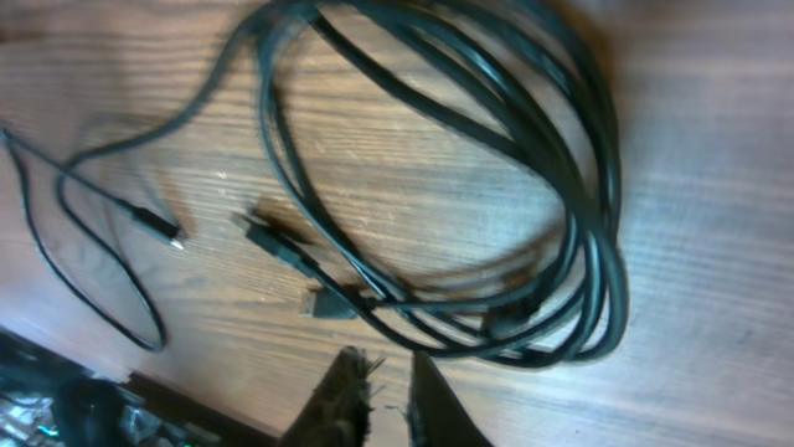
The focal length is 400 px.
The left-right offset of the small plug at <164, 230> with respect to the end effector is 13.2 cm to the left.
Projected onto the approach axis, the distance from the fingertips to the small plug at <164, 230> comes to 13.4 cm.
